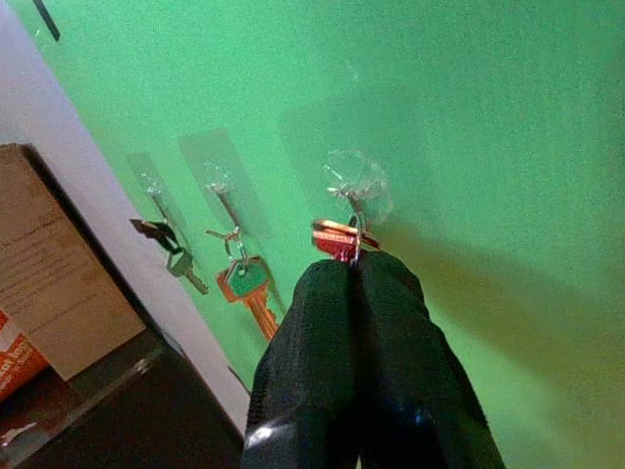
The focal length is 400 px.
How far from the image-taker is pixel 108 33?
187 mm

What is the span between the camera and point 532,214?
0.275 feet

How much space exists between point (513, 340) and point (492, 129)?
0.06 meters

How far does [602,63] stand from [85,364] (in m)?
0.90

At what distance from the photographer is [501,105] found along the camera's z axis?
76 mm

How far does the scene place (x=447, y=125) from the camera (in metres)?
0.09

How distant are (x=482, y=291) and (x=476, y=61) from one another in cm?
5.8

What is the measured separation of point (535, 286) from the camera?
0.09 m

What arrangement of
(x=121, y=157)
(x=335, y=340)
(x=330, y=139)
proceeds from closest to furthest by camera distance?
(x=335, y=340), (x=330, y=139), (x=121, y=157)

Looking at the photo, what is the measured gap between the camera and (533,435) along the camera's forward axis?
0.394 feet

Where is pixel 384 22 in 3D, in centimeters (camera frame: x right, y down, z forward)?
(1.5, -4.4, 8.3)

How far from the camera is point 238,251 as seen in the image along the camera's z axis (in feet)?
0.65

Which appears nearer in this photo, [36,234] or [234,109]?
[234,109]

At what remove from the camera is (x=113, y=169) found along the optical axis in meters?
0.33

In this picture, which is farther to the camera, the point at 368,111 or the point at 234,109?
the point at 234,109

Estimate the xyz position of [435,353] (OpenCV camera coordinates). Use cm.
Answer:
(2.0, 1.9, 6.5)

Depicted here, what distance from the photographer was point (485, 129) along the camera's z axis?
8.1 centimetres

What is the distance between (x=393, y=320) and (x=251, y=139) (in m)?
0.10

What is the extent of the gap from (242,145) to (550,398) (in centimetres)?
12.7

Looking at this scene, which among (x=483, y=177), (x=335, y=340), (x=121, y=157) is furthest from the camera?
(x=121, y=157)

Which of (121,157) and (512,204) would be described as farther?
(121,157)

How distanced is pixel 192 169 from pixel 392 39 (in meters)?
0.14

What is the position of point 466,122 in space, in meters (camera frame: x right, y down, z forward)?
(0.032, -0.023, 0.083)
